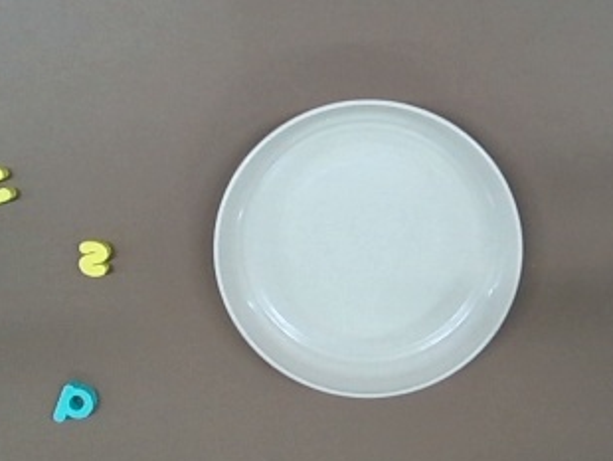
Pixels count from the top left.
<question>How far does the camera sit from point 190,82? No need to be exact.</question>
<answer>I'd estimate 50 cm.</answer>
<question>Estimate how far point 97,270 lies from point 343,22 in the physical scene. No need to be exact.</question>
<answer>I get 23 cm.</answer>
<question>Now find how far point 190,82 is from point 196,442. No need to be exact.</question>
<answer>Best guess: 26 cm.</answer>
